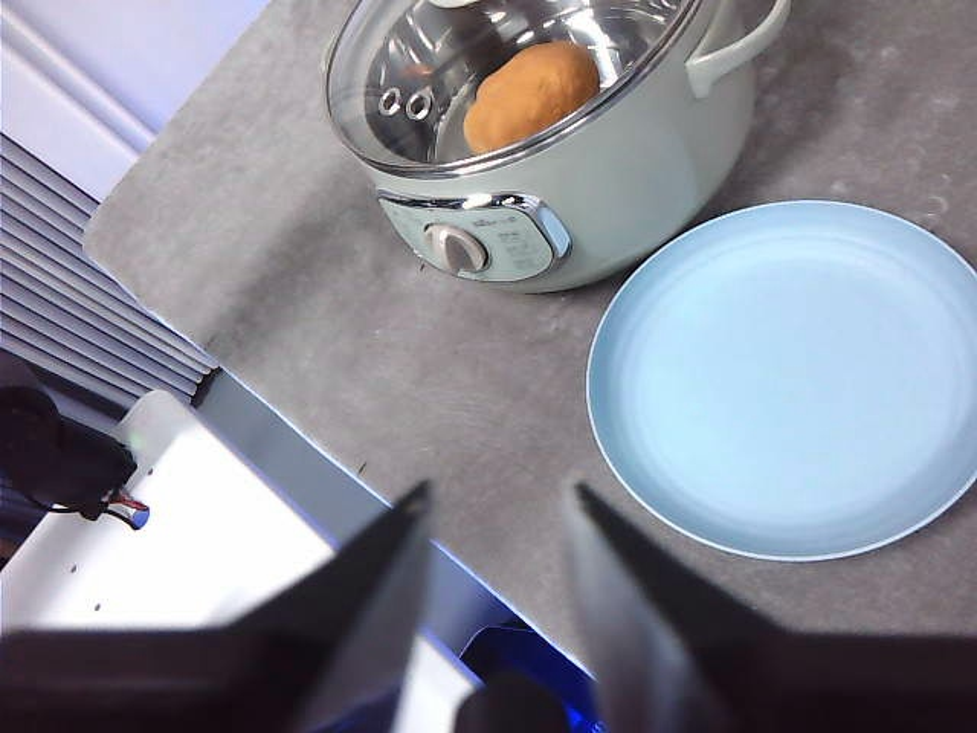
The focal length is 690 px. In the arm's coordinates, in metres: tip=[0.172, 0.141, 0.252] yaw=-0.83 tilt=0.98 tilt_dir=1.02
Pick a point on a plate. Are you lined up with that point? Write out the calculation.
Plate: at (782, 370)
Going straight down, the gripper lands at: (691, 674)
Error right in the image ≈ 0.070 m
Error up in the image ≈ 0.145 m
Image right, in the arm's axes = (cos(yaw), sin(yaw)) = (cos(-0.83), sin(-0.83)) = (0.675, -0.738)
Image up, in the arm's axes = (-sin(yaw), cos(yaw)) = (0.738, 0.675)
Move = error right · image right + error up · image up = 0.070 · (0.675, -0.738) + 0.145 · (0.738, 0.675) = (0.154, 0.046) m
Goal = tip + move = (0.172, 0.141) + (0.154, 0.046) = (0.326, 0.187) m
Distance to move = √(0.154² + 0.046²) = 0.161 m
Lined up (within 0.02 m)? 0.161 ≥ 0.02, so no
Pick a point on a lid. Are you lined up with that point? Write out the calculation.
Lid: at (412, 60)
Going straight down, the gripper lands at: (691, 674)
Error right in the image ≈ -0.118 m
Error up in the image ≈ 0.372 m
Image right, in the arm's axes = (cos(yaw), sin(yaw)) = (cos(-0.83), sin(-0.83)) = (0.675, -0.738)
Image up, in the arm's axes = (-sin(yaw), cos(yaw)) = (0.738, 0.675)
Move = error right · image right + error up · image up = -0.118 · (0.675, -0.738) + 0.372 · (0.738, 0.675) = (0.195, 0.338) m
Goal = tip + move = (0.172, 0.141) + (0.195, 0.338) = (0.367, 0.479) m
Distance to move = √(0.195² + 0.338²) = 0.390 m
Lined up (within 0.02 m)? 0.390 ≥ 0.02, so no
